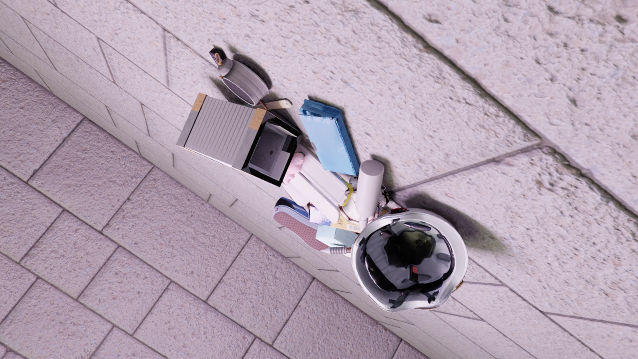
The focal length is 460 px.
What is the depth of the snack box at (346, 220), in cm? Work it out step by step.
Opposite edges: (307, 208), (387, 211)
True size across the line of sight ≈ 21.7 cm
Size in the image = sqrt((387 - 307)^2 + (211 - 208)^2) = 80 px
Distance = focal length * true size / size in the image = 460 * 21.7 / 80 = 124.8 cm
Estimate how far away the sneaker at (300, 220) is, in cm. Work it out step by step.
Opposite edges: (275, 205), (328, 246)
True size across the line of sight ≈ 20.9 cm
Size in the image = sqrt((328 - 275)^2 + (246 - 205)^2) = 67 px
Distance = focal length * true size / size in the image = 460 * 20.9 / 67 = 143.5 cm
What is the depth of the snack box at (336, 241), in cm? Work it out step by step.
Opposite edges: (315, 235), (353, 244)
True size across the line of sight ≈ 11.4 cm
Size in the image = sqrt((353 - 315)^2 + (244 - 235)^2) = 39 px
Distance = focal length * true size / size in the image = 460 * 11.4 / 39 = 134.5 cm
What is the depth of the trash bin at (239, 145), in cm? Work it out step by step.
Opposite edges: (188, 114), (292, 157)
True size across the line of sight ≈ 27.5 cm
Size in the image = sqrt((292 - 188)^2 + (157 - 114)^2) = 113 px
Distance = focal length * true size / size in the image = 460 * 27.5 / 113 = 111.9 cm
